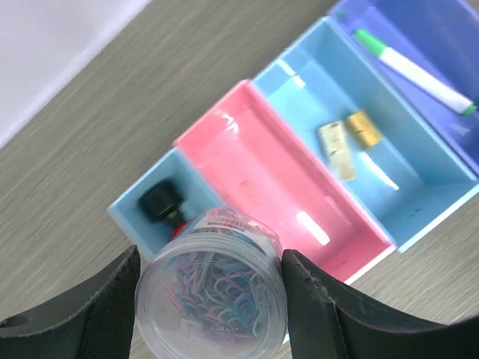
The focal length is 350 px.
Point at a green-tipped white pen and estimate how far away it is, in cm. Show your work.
Pixel: (387, 55)
Edge pixels: (355, 34), (472, 112)
Span in the image = sqrt((472 - 355)**2 + (112 - 34)**2) = 141 px
True span ~ 12.0 cm
Depth = focal length * true span / span in the image = 350 * 12.0 / 141 = 29.8 cm
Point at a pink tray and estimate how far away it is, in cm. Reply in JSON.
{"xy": [241, 146], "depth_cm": 33.3}
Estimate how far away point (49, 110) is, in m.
0.363
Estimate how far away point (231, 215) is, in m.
0.171
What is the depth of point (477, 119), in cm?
30.3
